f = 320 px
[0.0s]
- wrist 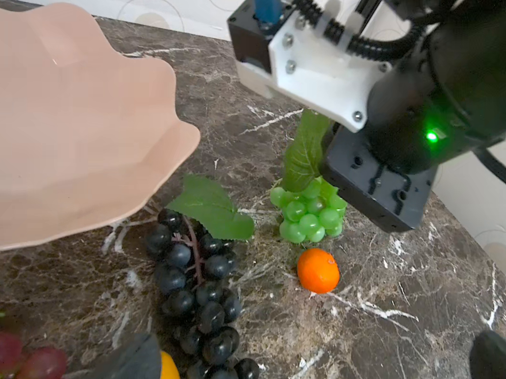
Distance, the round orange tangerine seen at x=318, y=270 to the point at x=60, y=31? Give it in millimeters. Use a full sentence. Going straight from the round orange tangerine seen at x=318, y=270 to the point at x=60, y=31 covers 323 millimeters.
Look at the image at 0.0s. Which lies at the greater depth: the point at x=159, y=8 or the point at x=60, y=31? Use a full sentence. Of the point at x=159, y=8 and the point at x=60, y=31, the camera is farther from the point at x=159, y=8.
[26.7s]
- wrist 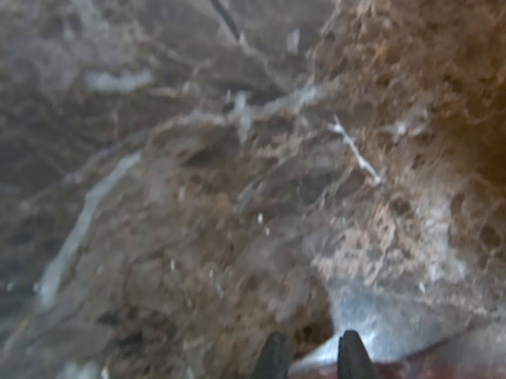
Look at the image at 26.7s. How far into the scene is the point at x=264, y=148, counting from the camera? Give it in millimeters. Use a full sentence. The depth of the point at x=264, y=148 is 96 millimeters.
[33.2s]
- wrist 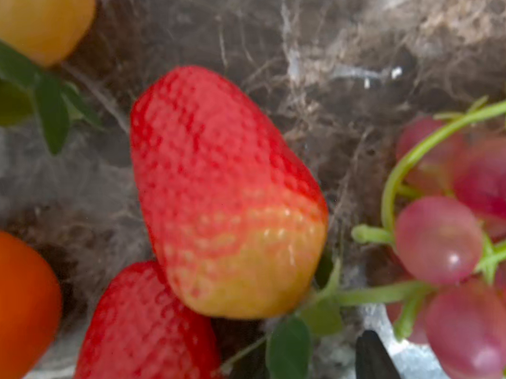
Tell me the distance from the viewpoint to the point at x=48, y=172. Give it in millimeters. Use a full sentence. The photo places the point at x=48, y=172 at a depth of 105 millimeters.
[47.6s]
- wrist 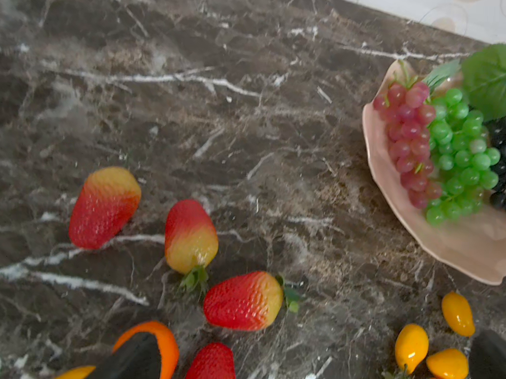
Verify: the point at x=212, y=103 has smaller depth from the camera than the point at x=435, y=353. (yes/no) no
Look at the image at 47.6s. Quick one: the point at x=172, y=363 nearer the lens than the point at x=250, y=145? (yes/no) yes
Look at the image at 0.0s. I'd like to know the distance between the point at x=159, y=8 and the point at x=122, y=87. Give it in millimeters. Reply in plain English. Straight-line distance, the point at x=159, y=8 to the point at x=122, y=87: 239 millimeters.
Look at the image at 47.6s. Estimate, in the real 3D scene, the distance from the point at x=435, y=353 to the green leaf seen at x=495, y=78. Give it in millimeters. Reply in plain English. Straight-line distance, the point at x=435, y=353 to the green leaf seen at x=495, y=78: 274 millimeters.
